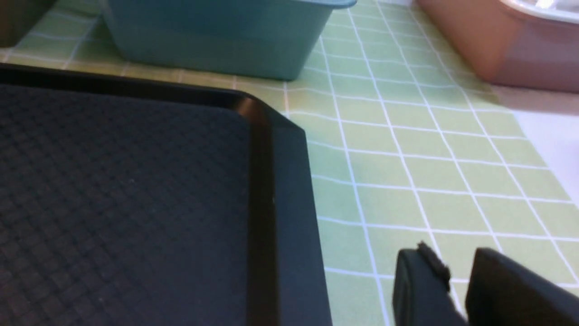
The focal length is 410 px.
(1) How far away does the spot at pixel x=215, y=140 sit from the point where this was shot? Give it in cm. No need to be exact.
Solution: 31
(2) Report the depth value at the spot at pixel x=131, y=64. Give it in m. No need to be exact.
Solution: 0.36
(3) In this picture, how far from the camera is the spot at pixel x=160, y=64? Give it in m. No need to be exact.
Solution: 0.37
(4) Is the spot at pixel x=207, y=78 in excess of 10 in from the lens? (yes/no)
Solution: yes
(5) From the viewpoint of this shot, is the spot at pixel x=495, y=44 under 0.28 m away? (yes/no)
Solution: no
